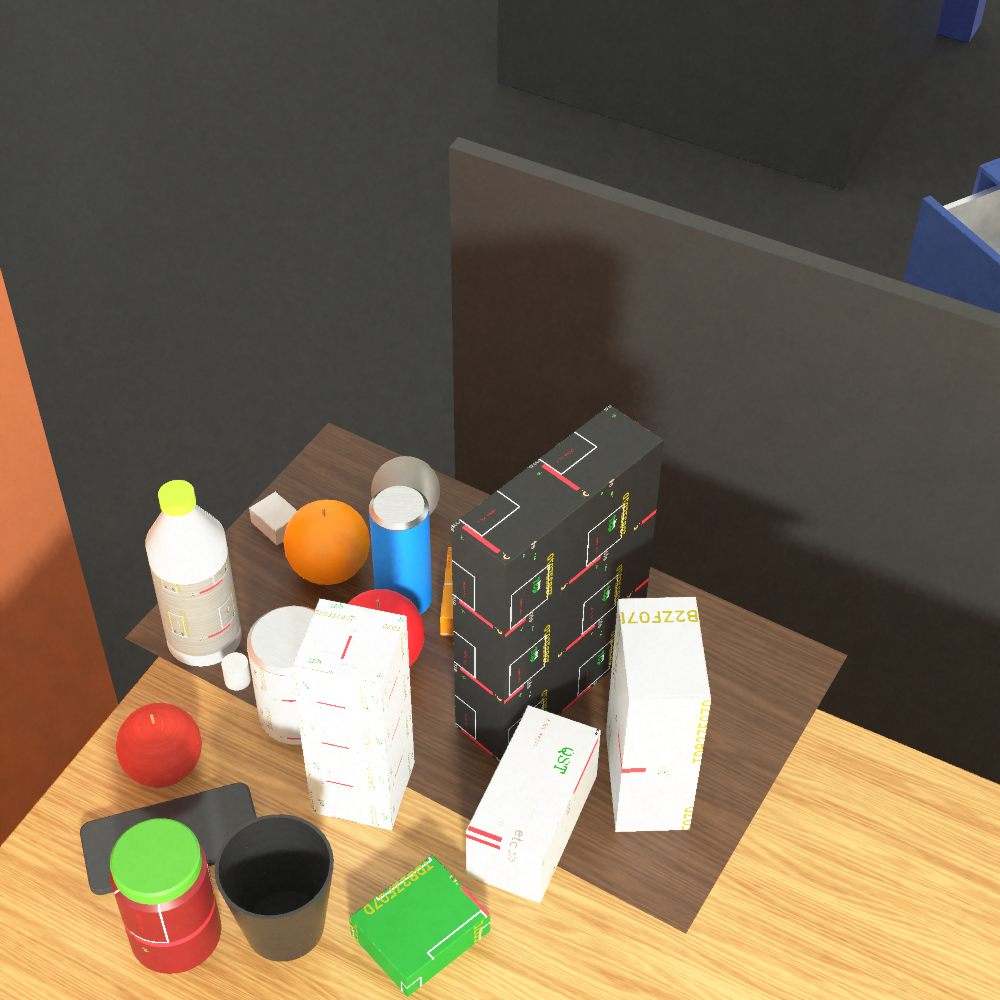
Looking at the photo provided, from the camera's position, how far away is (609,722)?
1.47m

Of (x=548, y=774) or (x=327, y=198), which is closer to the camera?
(x=548, y=774)

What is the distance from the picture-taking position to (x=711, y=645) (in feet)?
5.17

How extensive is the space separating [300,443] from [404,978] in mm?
1556

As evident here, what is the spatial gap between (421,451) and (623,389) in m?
0.94

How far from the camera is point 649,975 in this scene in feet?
4.45

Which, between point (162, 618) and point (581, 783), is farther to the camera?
point (162, 618)

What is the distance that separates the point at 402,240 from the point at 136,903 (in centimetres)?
201.8

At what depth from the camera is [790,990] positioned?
1348mm

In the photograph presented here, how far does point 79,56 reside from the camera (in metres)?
3.53

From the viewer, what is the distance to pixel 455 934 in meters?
1.35

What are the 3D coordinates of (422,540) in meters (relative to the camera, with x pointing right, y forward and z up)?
(-0.069, 1.521, -0.036)

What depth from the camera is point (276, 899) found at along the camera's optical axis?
139.4 centimetres

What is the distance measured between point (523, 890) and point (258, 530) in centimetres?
47.2

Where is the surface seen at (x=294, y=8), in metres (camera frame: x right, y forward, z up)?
(-0.438, 3.657, 1.049)

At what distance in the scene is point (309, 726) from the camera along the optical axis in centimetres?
135.5

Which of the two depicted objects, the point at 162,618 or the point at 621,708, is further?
the point at 162,618
